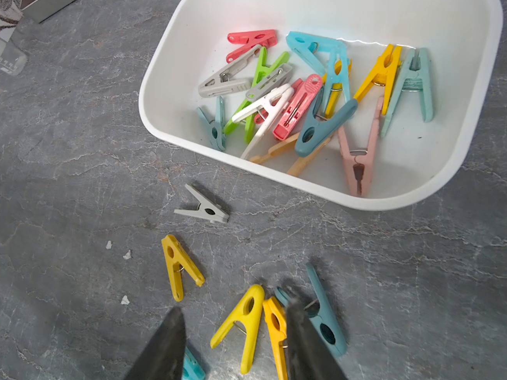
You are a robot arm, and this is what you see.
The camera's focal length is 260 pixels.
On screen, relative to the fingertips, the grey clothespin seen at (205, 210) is higher.
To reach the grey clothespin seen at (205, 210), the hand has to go left.
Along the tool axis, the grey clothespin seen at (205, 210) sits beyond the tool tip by 14.4 cm.
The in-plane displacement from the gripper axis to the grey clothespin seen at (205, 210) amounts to 2.4 cm left and 5.1 cm down.
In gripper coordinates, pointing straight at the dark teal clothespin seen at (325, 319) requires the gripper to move down.
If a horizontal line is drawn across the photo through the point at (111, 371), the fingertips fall above it.
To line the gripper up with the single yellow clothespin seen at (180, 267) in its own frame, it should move 4.8 cm left and 9.8 cm down.
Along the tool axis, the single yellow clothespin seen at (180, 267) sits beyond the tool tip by 12.5 cm.
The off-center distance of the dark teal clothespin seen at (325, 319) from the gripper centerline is 6.6 cm right.
